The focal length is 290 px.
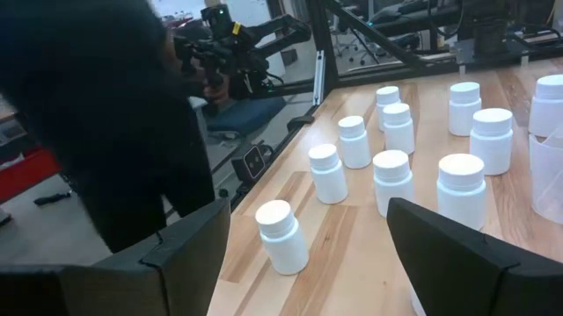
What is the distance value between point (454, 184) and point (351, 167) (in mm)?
180

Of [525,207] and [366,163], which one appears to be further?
[366,163]

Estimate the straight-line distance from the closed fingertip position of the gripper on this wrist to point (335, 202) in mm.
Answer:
269

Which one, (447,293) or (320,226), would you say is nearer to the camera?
(447,293)

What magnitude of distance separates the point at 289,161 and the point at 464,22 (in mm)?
479

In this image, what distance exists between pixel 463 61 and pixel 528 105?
22.9 cm

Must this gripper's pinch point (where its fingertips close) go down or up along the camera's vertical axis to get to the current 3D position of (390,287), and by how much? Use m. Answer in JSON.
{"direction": "down", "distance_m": 0.094}

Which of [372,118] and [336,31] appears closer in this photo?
[372,118]

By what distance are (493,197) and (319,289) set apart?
0.693 feet

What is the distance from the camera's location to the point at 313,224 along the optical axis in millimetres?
348

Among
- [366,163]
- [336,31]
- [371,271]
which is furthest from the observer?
[336,31]

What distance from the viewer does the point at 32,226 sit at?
2663mm

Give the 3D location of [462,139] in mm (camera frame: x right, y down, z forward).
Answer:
(260, -31, 412)

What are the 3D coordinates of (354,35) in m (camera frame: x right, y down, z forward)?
(0.194, -0.337, 0.766)

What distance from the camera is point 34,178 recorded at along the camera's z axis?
260.7 cm

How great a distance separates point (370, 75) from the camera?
2.438 ft

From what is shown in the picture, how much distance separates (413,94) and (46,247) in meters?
2.87

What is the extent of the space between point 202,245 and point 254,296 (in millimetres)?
235

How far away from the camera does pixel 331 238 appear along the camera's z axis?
320 millimetres

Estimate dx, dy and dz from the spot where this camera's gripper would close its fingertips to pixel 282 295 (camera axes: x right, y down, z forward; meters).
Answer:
(-0.011, 0.113, 0.168)

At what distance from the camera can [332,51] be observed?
744mm

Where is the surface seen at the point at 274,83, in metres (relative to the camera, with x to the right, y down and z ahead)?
(-0.026, -0.248, 0.926)

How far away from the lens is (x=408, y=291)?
0.798ft

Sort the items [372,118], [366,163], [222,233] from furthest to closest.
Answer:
[372,118]
[366,163]
[222,233]

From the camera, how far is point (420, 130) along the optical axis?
46.8 cm

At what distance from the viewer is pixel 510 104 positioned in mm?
457

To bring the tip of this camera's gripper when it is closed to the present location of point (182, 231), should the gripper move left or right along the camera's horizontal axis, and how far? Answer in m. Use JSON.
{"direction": "left", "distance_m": 0.037}
